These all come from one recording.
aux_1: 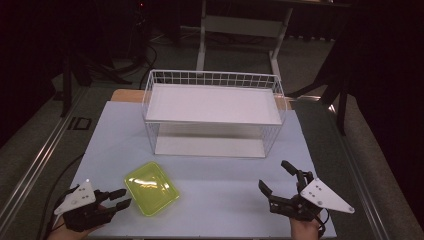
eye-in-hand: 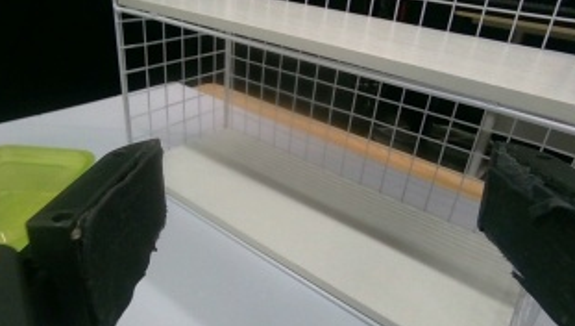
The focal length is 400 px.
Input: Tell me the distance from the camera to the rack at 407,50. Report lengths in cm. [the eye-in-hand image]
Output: about 27.7 cm
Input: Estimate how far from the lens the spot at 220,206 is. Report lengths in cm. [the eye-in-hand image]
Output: about 40.7 cm
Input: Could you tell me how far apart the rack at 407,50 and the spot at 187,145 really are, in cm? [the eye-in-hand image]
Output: about 32.2 cm
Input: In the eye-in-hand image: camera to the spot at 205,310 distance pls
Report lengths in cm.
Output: about 31.2 cm
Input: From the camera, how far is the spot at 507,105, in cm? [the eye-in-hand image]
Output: about 21.7 cm
